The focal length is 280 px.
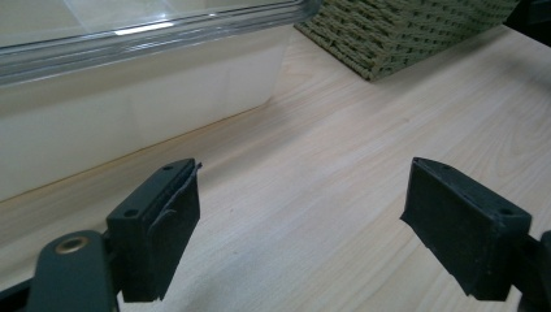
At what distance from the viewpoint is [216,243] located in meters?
0.146

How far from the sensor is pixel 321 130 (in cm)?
21.6

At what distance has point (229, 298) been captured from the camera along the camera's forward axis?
5.17 inches

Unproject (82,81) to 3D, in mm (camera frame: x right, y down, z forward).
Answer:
(-81, -31, 117)

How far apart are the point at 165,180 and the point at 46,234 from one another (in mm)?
99

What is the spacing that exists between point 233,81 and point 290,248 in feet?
0.348

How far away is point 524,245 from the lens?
6.3 centimetres

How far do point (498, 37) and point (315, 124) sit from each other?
0.392 m

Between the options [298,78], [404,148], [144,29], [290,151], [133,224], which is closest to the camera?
[133,224]

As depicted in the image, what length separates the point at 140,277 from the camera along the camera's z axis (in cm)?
6.6

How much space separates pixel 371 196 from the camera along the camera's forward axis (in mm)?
185

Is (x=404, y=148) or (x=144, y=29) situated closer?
(x=144, y=29)

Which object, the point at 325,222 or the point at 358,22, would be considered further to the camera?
the point at 358,22

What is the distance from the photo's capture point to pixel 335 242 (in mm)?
159

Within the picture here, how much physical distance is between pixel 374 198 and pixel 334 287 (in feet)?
0.220

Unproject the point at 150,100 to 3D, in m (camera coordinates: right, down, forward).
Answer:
(-0.066, -0.029, 0.146)

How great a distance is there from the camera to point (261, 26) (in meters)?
0.145

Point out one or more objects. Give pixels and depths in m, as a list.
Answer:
- box wall (130, 122): 0.150 m
